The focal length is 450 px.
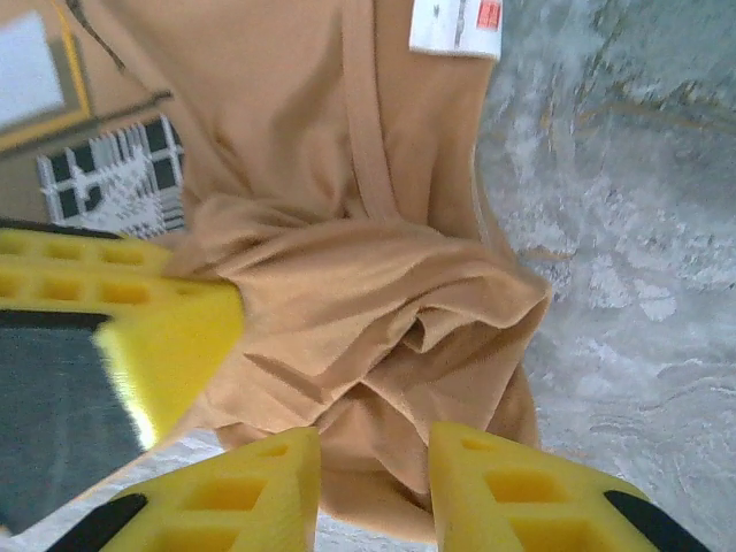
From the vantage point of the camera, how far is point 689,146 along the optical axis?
157 millimetres

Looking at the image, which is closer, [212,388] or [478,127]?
[212,388]

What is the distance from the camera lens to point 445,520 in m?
0.077

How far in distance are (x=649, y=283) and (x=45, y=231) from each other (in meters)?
0.192

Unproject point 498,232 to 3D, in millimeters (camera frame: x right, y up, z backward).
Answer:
(49, 17, -170)

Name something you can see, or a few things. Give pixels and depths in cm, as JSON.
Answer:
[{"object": "bunched shirt", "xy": [345, 276], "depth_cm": 11.7}]

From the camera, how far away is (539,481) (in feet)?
0.232

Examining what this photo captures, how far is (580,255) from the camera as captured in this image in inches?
6.54

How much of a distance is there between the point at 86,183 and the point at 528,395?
20.7 cm

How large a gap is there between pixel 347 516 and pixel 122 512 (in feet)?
0.339

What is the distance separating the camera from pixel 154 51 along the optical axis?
194 mm

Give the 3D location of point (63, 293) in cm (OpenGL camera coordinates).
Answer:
(-6.7, -0.4, -9.8)

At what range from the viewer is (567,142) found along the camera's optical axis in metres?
0.165

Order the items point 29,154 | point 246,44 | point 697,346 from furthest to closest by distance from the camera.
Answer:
point 29,154
point 246,44
point 697,346

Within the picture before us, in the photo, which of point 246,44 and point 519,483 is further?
point 246,44

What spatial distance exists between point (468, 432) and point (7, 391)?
0.286ft

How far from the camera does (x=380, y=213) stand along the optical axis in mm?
176

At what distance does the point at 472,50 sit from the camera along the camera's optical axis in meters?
0.157
